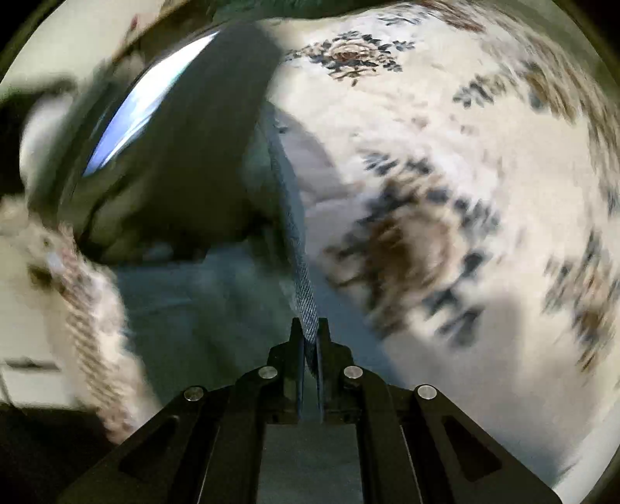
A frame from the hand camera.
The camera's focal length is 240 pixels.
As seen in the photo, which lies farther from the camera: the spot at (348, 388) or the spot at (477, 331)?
The spot at (477, 331).
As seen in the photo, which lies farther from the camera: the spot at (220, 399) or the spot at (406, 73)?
The spot at (406, 73).
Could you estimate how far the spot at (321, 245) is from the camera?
22.4 centimeters.
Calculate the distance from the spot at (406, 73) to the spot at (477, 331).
37.8 centimeters.
